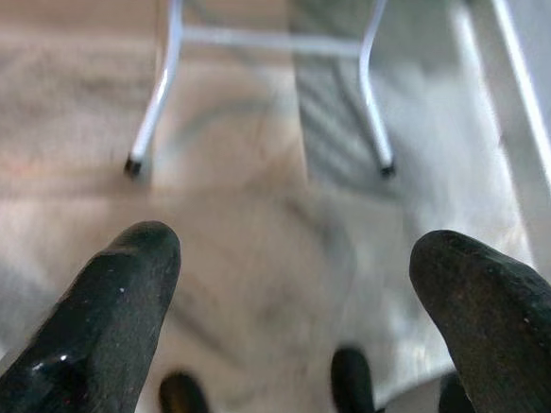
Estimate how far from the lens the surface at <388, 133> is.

Approx. 0.828 m.

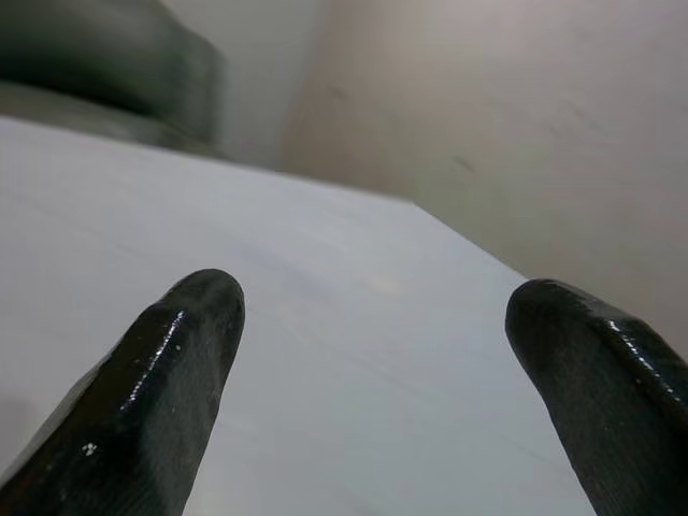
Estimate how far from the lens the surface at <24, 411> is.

Approx. 0.185 m.

